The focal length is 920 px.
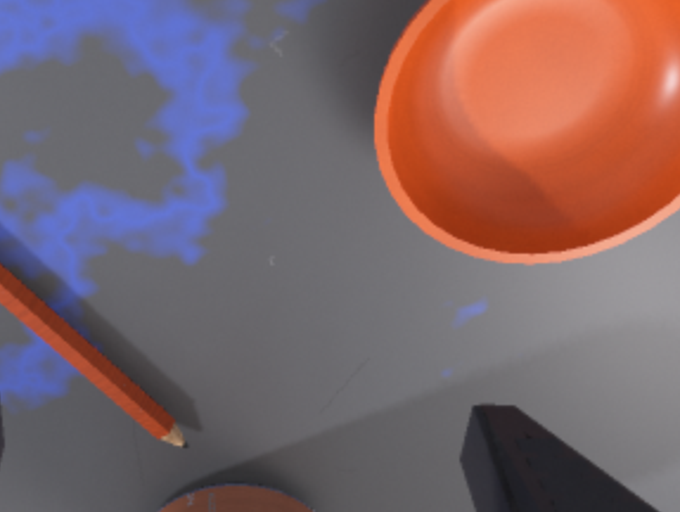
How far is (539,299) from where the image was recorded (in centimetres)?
28.4

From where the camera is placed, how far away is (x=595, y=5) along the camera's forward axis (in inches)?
9.00

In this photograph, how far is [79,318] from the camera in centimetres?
26.7

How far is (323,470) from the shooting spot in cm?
31.6

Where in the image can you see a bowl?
(565, 91)

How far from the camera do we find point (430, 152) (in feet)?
0.791

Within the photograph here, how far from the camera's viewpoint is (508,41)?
231mm

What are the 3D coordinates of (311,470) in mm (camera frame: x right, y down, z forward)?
(-10, 71, 315)

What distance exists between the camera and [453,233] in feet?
0.788

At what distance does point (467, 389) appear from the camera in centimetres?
30.2

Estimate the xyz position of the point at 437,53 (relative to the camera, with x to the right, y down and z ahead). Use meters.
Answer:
(0.023, -0.049, 0.228)
